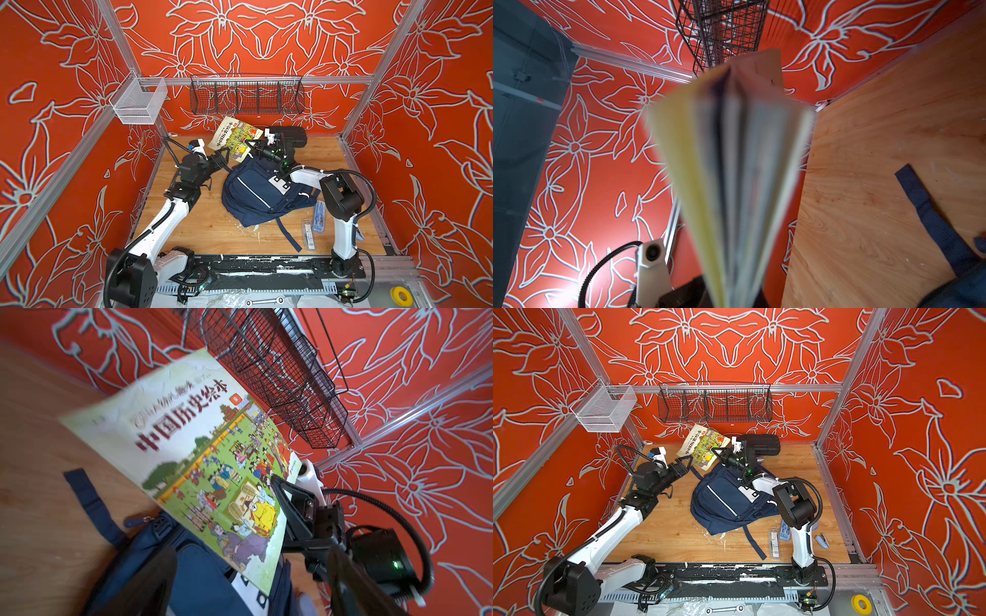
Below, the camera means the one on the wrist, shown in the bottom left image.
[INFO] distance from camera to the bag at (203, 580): 30.8 cm
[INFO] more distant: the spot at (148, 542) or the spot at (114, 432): the spot at (148, 542)
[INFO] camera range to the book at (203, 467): 17.0 cm
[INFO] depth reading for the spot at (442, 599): 51.2 cm
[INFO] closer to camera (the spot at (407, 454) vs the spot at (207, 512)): the spot at (207, 512)
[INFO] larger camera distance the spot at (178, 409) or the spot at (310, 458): the spot at (310, 458)
